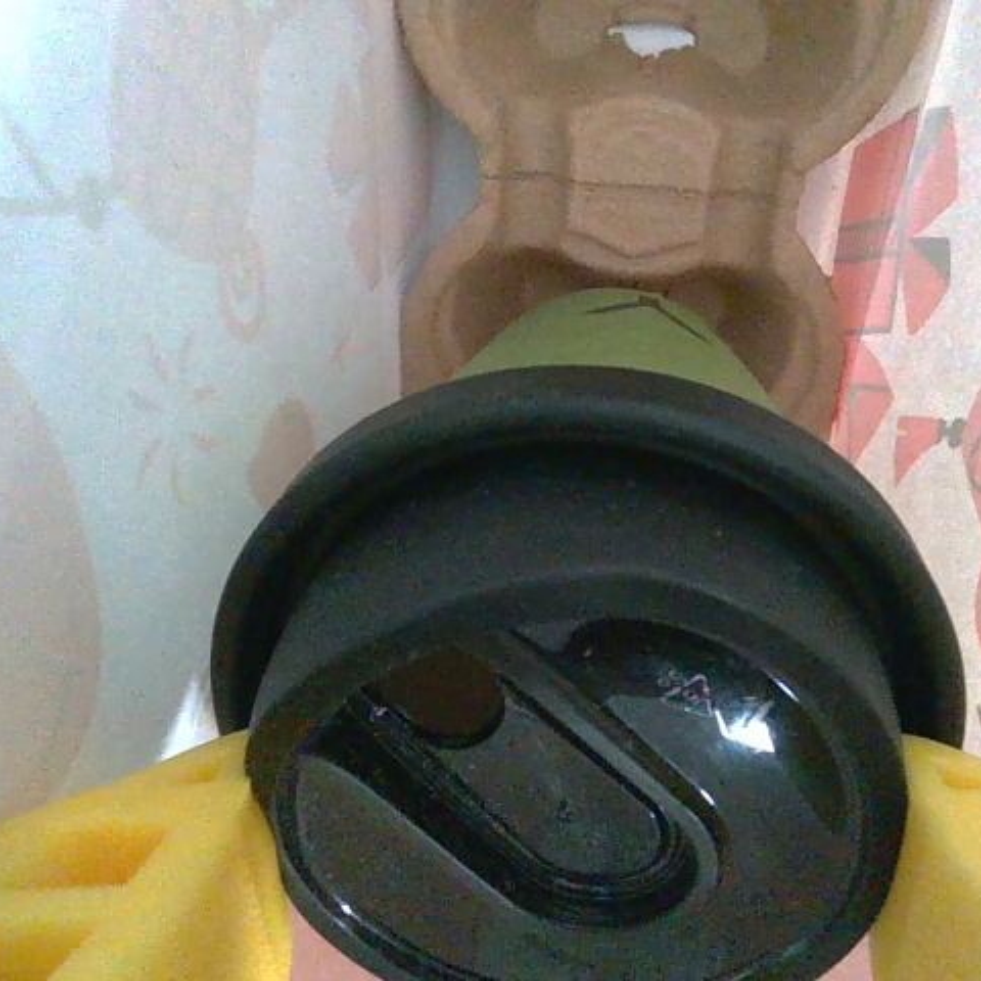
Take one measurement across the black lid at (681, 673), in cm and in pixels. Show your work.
Physical size: about 8.5 cm
Opposite edges: (213, 673), (959, 673)
Apparent size = 959 - 213 = 746 px
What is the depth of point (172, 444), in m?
0.10
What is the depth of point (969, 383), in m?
0.13
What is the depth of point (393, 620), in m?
0.07
